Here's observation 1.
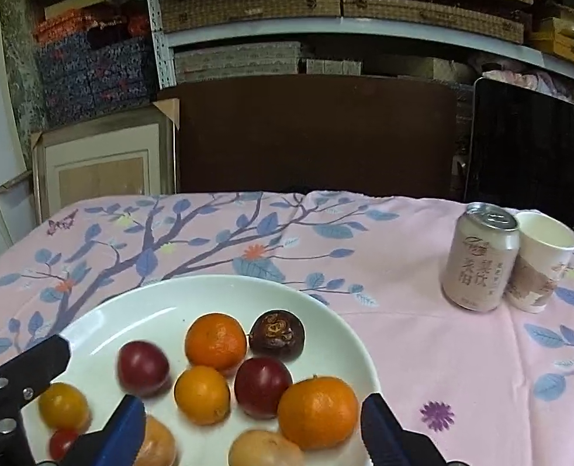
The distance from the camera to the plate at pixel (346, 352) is 23.5 centimeters.
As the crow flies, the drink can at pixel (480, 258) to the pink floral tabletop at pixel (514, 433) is 14.8 centimeters.
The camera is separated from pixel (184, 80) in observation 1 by 107.7 centimeters.
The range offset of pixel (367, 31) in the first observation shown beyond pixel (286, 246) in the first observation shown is 48.9 centimeters.
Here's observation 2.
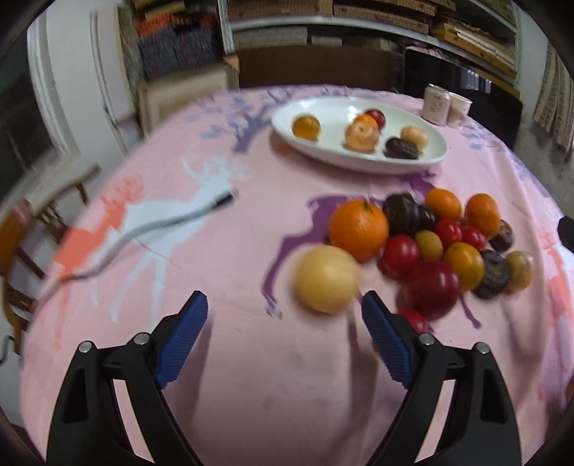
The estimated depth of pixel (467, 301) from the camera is 12.6 centimeters.
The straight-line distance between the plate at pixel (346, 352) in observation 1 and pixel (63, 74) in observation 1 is 147.9 centimeters.
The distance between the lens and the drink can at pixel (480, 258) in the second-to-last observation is 28.3 centimeters.
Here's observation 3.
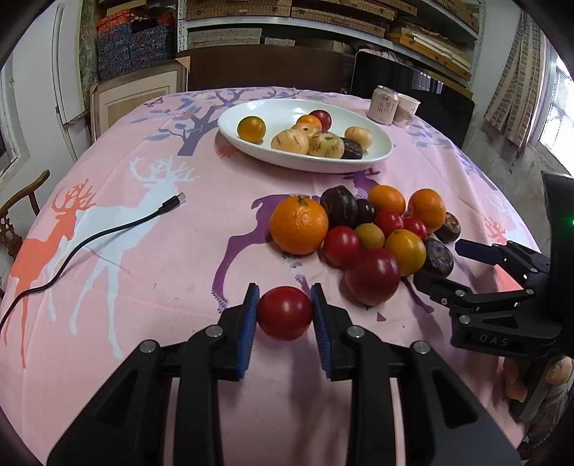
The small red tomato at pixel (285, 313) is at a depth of 10.1 centimeters.
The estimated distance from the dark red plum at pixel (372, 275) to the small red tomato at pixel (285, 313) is 6.6 centimeters.
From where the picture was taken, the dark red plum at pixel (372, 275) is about 13.4 centimeters away.
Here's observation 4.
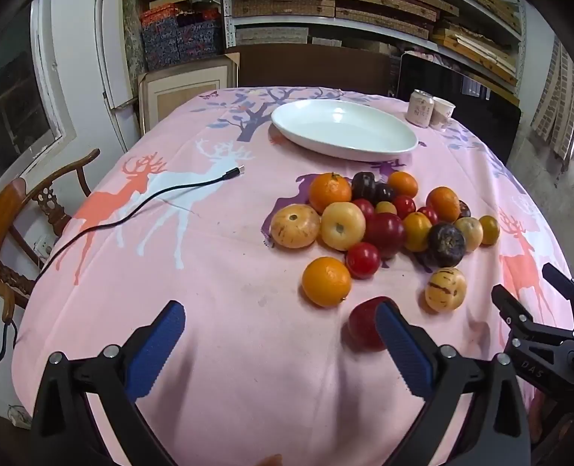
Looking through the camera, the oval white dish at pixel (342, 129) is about 38.8 centimeters away.
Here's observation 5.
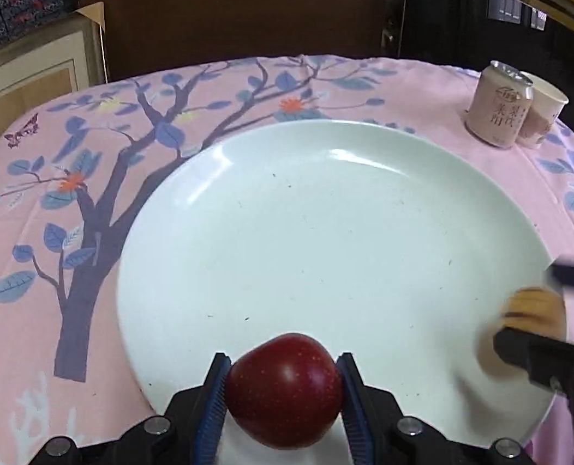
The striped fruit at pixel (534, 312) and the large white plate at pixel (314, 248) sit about 13.3 centimeters from each other.
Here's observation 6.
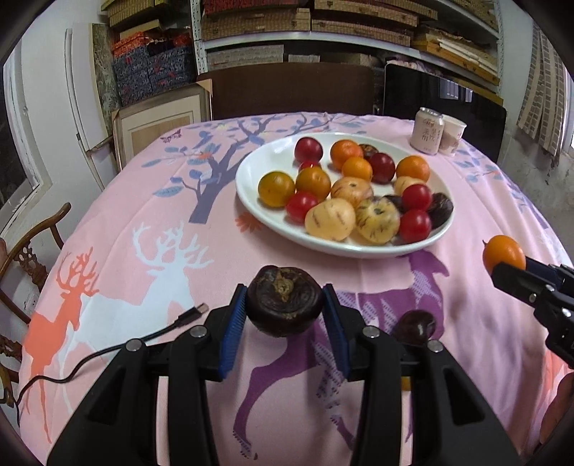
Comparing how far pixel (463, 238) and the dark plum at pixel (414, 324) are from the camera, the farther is pixel (463, 238).
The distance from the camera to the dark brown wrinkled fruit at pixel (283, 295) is 10.7 centimeters.
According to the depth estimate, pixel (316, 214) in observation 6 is 16.7 centimeters from the camera.
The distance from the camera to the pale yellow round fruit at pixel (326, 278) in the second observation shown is 12.1 centimeters.
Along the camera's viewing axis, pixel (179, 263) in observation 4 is 19.2 centimeters out.
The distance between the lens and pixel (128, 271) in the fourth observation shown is 18.2 centimeters.
